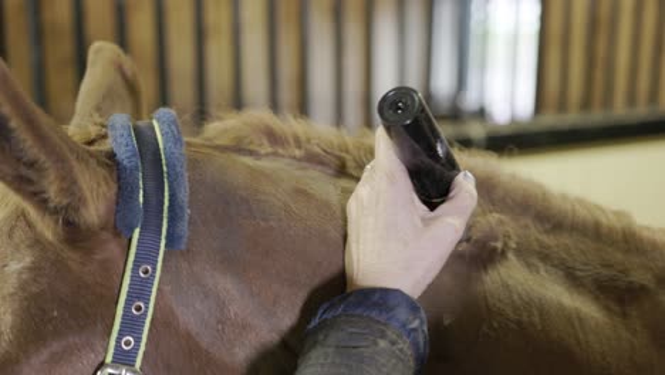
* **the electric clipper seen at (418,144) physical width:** 4.2 cm
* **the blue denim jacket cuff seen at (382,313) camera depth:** 98.9 cm
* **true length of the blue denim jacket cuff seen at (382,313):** 8.8 cm
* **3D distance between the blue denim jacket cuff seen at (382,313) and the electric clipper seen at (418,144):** 15.6 cm
